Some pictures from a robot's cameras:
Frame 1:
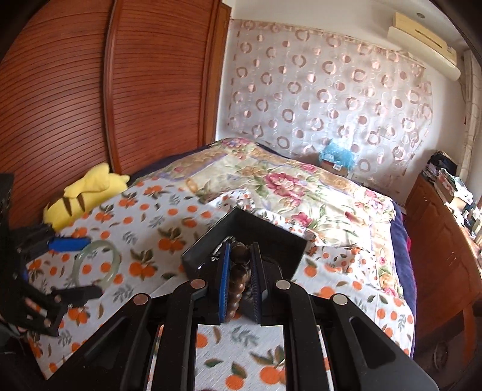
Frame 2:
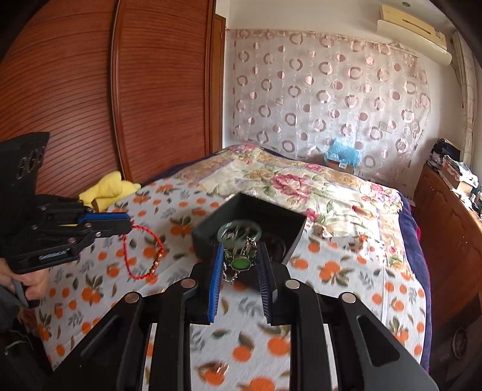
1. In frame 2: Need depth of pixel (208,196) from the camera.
16.5 in
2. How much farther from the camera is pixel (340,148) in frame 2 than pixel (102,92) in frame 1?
44.6 in
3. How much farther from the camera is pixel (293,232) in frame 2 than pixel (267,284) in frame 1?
8.2 in
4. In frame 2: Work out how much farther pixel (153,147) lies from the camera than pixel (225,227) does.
25.3 in
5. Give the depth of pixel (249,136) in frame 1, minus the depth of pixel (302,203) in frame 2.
48.4 in
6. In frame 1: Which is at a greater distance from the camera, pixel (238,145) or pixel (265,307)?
pixel (238,145)
